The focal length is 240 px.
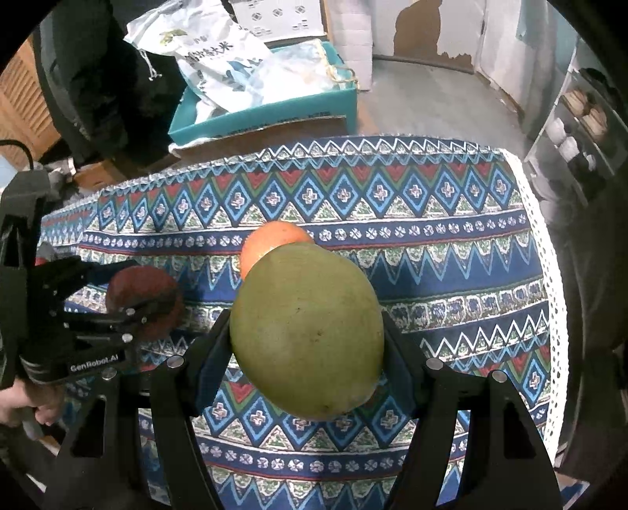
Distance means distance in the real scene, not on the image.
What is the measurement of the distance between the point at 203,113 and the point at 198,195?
0.31m

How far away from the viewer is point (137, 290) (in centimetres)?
16.2

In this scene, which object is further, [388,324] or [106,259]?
[106,259]

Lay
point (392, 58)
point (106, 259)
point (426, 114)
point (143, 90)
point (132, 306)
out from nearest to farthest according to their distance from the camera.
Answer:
point (132, 306) → point (106, 259) → point (143, 90) → point (426, 114) → point (392, 58)

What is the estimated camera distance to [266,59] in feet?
1.06

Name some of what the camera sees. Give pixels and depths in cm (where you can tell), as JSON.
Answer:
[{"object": "mango", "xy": [308, 334], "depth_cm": 7.7}, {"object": "teal box", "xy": [267, 114], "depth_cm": 35.5}, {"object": "orange", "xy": [275, 243]}, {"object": "apple", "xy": [141, 282], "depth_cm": 16.7}, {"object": "cloth", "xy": [451, 255], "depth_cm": 19.2}]

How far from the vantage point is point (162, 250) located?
0.24 m

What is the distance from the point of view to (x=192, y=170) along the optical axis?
0.814 feet

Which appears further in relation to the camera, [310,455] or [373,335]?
[310,455]

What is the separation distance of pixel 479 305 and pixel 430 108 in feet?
3.33

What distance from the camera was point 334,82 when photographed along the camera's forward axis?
320 millimetres

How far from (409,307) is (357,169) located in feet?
0.46

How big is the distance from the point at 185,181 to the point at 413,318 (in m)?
0.27

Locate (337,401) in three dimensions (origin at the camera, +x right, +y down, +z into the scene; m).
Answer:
(0.012, 0.052, 0.074)

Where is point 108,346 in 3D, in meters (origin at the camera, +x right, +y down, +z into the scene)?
(-0.112, 0.053, 0.097)

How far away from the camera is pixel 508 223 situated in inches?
7.05

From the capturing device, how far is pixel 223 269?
0.741 ft

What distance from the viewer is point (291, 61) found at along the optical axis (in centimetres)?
32.6
